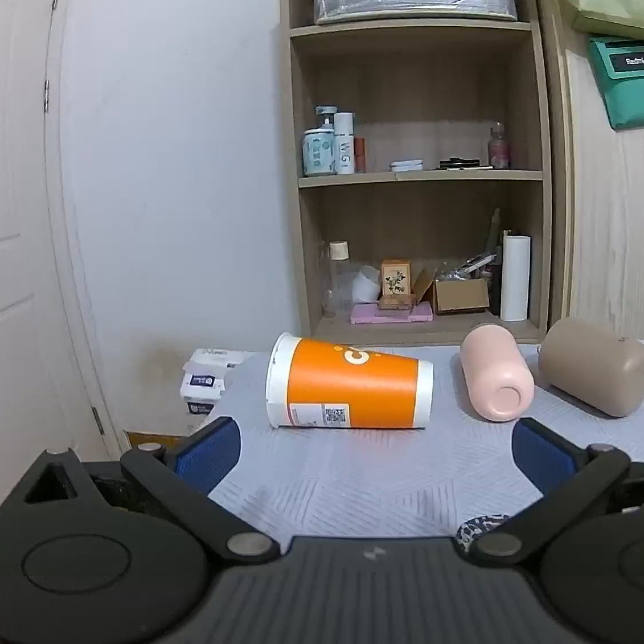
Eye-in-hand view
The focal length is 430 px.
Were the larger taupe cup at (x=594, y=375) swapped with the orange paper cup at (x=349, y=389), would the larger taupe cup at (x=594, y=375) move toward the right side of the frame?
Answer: no
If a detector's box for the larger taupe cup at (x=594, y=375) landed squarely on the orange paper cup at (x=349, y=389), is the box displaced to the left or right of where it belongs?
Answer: left
